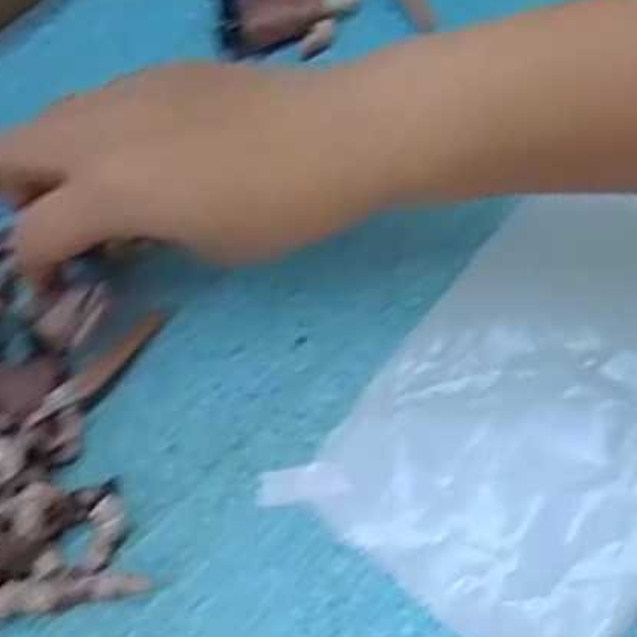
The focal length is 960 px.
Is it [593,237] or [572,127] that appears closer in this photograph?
[572,127]

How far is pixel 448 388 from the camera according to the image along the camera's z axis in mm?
342

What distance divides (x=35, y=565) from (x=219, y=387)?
84mm

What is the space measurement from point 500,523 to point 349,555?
0.052 meters

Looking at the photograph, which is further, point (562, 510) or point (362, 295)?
point (362, 295)

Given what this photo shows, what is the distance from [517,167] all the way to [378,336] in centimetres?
9.7

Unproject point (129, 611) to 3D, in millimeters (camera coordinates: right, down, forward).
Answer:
(-61, 96, 327)

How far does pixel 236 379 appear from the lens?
1.165 feet

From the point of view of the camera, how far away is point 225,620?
324 mm

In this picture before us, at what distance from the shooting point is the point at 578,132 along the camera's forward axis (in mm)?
269

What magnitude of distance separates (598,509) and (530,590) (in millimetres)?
36

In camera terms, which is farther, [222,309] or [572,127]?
[222,309]

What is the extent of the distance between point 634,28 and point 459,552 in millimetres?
175

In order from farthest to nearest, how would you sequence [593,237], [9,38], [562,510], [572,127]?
1. [9,38]
2. [593,237]
3. [562,510]
4. [572,127]

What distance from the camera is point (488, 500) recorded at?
324 mm

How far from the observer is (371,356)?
1.148ft

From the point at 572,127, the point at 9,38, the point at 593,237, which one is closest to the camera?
the point at 572,127

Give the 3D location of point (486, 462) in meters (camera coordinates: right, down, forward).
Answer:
(0.058, 0.049, 0.329)

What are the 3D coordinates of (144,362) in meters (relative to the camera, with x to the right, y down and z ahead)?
(-0.063, 0.016, 0.361)

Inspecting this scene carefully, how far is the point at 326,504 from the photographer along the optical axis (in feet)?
1.088

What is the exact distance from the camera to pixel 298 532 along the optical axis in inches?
13.00

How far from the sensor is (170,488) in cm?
34.3

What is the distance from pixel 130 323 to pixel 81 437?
4.5cm
